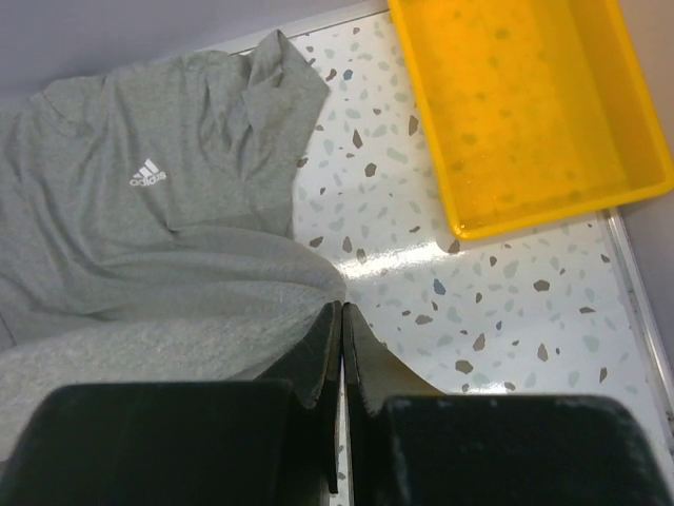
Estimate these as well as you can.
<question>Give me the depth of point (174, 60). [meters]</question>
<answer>approx. 0.570 m</answer>
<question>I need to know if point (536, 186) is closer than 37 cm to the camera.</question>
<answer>no</answer>
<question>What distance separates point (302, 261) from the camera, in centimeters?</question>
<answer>approx. 52.2 cm</answer>
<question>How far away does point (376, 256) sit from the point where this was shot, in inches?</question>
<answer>approx. 20.6 in</answer>
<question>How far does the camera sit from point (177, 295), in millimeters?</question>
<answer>approx. 539 mm</answer>
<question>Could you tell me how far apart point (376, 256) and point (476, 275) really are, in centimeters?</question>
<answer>approx. 12.5 cm</answer>
